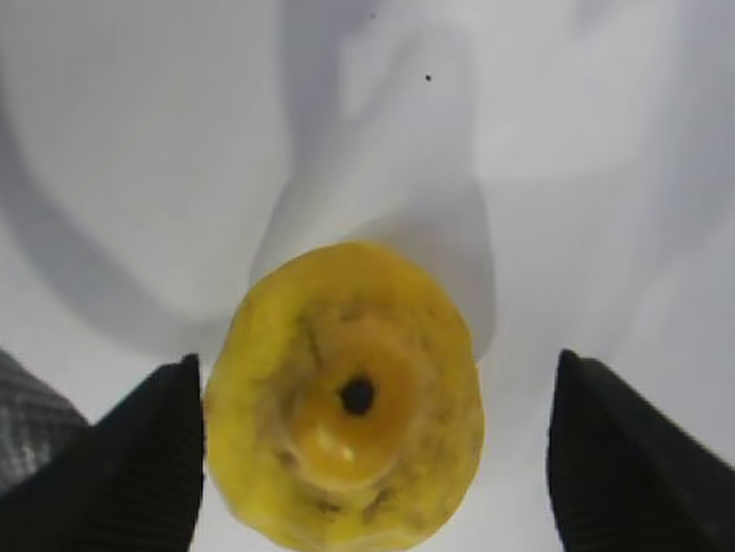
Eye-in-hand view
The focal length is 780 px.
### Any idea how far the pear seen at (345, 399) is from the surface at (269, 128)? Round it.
Roughly 10 centimeters

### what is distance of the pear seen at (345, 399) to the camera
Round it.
Roughly 15 centimeters

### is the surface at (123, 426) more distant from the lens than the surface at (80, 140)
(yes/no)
No

